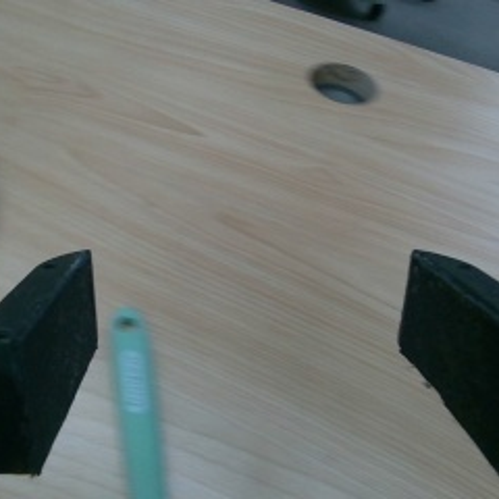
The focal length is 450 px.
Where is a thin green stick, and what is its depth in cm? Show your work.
Pixel: (136, 400)
Opposite edges: (120, 406), (159, 401)
Size in pixels = sqrt((159 - 120)^2 + (406 - 401)^2) = 39 px
Actual size ≈ 1.5 cm
Depth = focal length * actual size / size in pixels = 450 * 1.5 / 39 = 17.3 cm
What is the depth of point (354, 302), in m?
0.210
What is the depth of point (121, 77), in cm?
29.4
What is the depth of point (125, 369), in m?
0.176
